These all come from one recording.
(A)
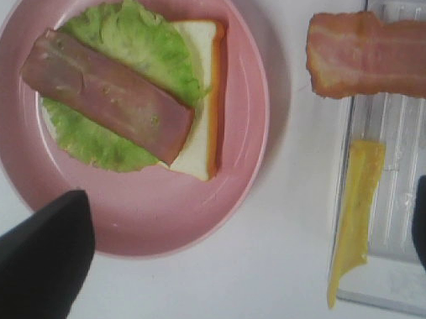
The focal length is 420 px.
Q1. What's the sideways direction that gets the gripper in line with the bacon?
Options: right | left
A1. right

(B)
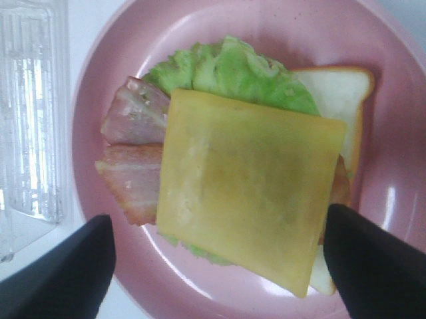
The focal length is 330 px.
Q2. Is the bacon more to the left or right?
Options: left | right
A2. left

